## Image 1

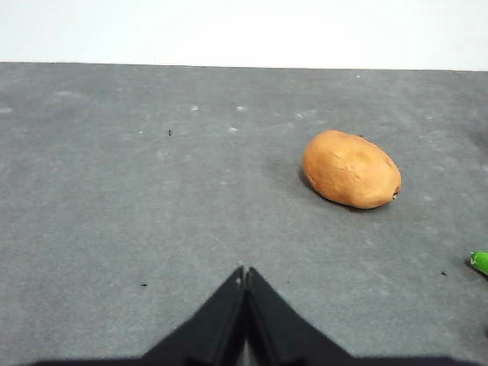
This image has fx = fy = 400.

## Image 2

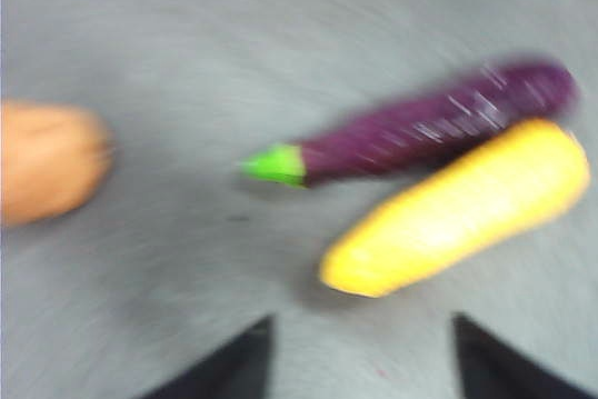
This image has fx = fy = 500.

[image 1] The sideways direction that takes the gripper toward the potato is right.
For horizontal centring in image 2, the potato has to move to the right.
